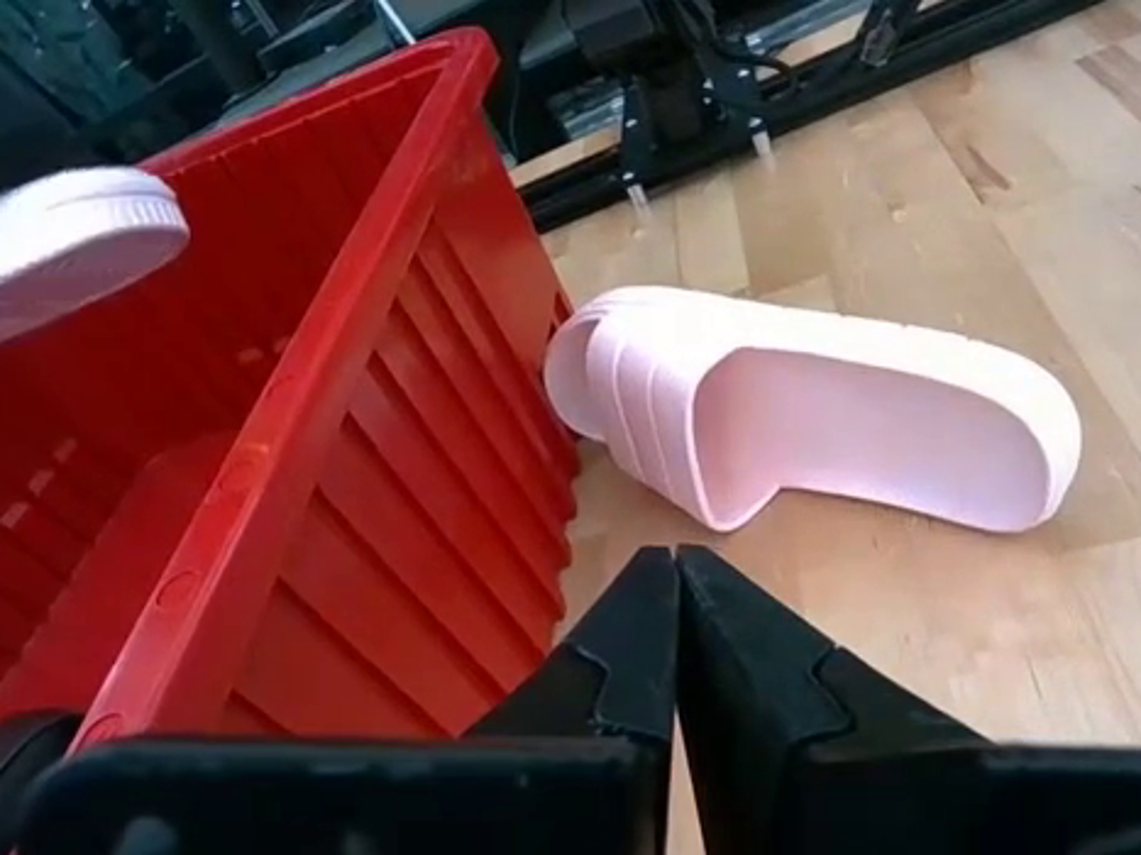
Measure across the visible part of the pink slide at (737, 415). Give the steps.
Actual size ≈ 24.3 cm
Opposite edges: (548, 385), (1074, 469)
Apparent size = sqrt((1074 - 548)^2 + (469 - 385)^2) = 533 px
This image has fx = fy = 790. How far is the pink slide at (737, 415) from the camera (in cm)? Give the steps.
Depth = focal length * actual size / apparent size = 790 * 24.3 / 533 = 36.0 cm
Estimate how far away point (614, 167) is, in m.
0.69
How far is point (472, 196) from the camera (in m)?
0.39
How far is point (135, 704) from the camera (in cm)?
14.4
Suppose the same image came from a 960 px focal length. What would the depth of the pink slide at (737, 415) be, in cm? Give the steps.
Depth = focal length * actual size / apparent size = 960 * 24.3 / 533 = 43.8 cm
